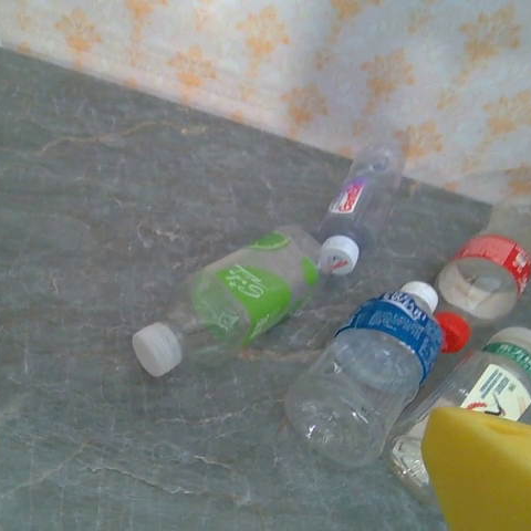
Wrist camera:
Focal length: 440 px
How far is it from the fingertips to the blue-label bottle at (373, 365)? (in inches) Answer: 8.4 inches
How far is it from the fingertips to the white-label bottle at (492, 387)? (in inches) Answer: 10.7 inches
How far is it from the fingertips to the green-label bottle at (246, 297)? (in inches) Answer: 7.9 inches
How far is it from the fingertips to the red-label bottle at (489, 266)? (in inches) Answer: 14.3 inches
How far is it from the fingertips to the slim purple-and-red label bottle at (362, 199)? (in inches) Answer: 13.5 inches
